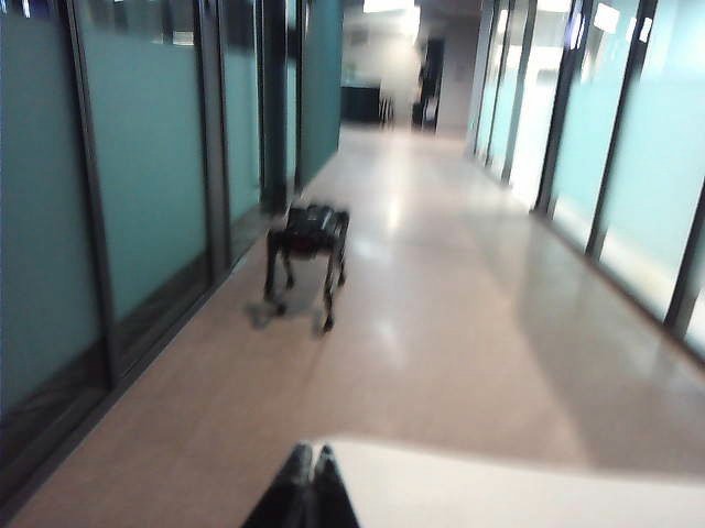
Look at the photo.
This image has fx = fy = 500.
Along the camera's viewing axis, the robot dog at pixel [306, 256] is 7 feet out.
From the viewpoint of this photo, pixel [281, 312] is 7 feet away.
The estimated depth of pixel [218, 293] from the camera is 8 feet.
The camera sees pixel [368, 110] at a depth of 20 feet.
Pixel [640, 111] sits 9 feet from the camera.
